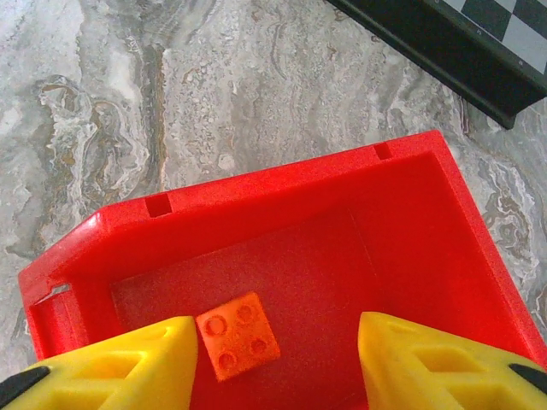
**Across the image, toward the orange lego located at (x=236, y=332), which way does the red plastic tray located at (x=335, y=237) need to go? Left or right?**
Left

**Judging by the image, which way, down or up, should the orange lego located at (x=236, y=332) go to reach the red plastic tray located at (x=335, y=237)?**
Up

